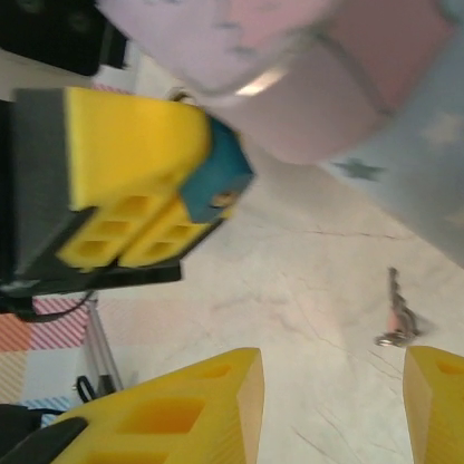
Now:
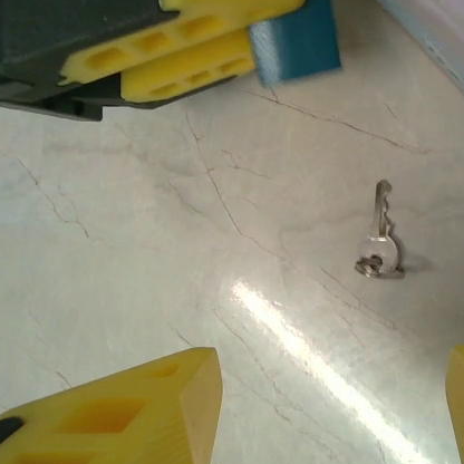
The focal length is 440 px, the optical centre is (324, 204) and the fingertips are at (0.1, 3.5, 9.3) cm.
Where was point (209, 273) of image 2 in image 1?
[307, 376]
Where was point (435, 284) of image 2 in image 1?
[443, 340]
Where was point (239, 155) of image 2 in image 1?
[308, 279]
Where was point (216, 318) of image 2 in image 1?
[318, 413]
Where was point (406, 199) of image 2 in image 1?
[408, 278]
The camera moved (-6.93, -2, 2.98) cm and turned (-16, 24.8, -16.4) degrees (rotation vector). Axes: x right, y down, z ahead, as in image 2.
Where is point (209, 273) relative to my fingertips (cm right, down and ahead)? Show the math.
Match in image 1: (307, 376)
Lens distortion: small
Corrected for the turn = (307, 376) rotated by (16, -24.8, 16.4) degrees = (73, 218)
Shift in x = 73 − 209 = -136 px
Pixels from centre = 73 − 324 = -251 px
Depth = (focal length × move right − pixels from centre × move ahead) / shift = (440 × (-6.93) − (-251) × 2.98) / (-136) = (-3049.2 − (-747.98)) / (-136) = -2301.22 / (-136) = 16.9 cm
Right of the camera = (x − centre x) × depth / focal length = (209 − 324) × 16.9 / 440 = -4.4 cm
Down from the camera = (y − centre y) × depth / focal length = (273 − 204) × 16.9 / 440 = 2.7 cm
Offset = (right, down, depth) − fingertips = (-4.4, 2.7, 16.9) − (0.1, 3.5, 9.3) = (-4.5, -0.8, 7.6) cm
Would closing now pinch that exact spot? no
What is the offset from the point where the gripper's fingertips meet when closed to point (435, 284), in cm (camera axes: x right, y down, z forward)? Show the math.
Match in image 1: (443, 340)
Lens distortion: small
Corrected for the turn = (443, 340) rotated by (16, -24.8, 16.4) degrees = (226, 212)
Shift in x = 226 − 435 = -209 px
Pixels from centre = 226 − 324 = -98 px
Depth = (focal length × move right − pixels from centre × move ahead) / shift = (440 × (-6.93) − (-98) × 2.98) / (-209) = (-3049.2 − (-292.04)) / (-209) = -2757.16 / (-209) = 13.2 cm
Right of the camera = (x − centre x) × depth / focal length = (435 − 324) × 13.2 / 440 = 3.3 cm
Down from the camera = (y − centre y) × depth / focal length = (284 − 204) × 13.2 / 440 = 2.4 cm
Offset = (right, down, depth) − fingertips = (3.3, 2.4, 13.2) − (0.1, 3.5, 9.3) = (3.2, -1.1, 3.9) cm
Would closing now pinch that exact spot? no
